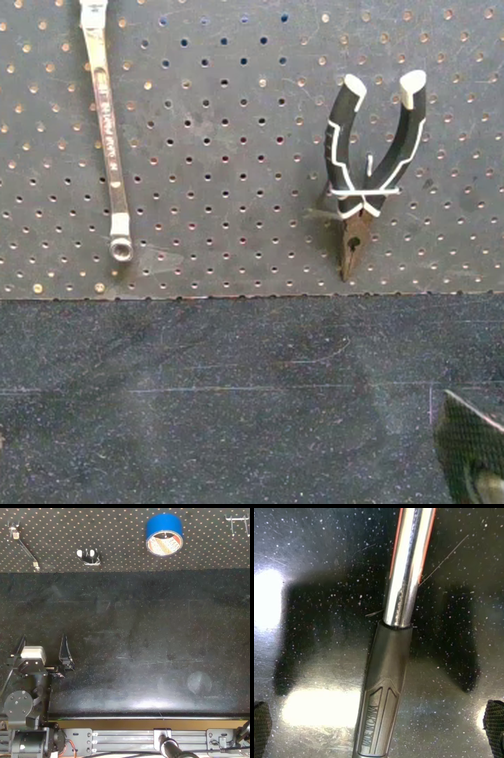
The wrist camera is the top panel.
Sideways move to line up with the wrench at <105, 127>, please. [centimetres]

Estimate: 8.1 centimetres left.

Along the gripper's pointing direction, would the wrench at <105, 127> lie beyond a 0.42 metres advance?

no

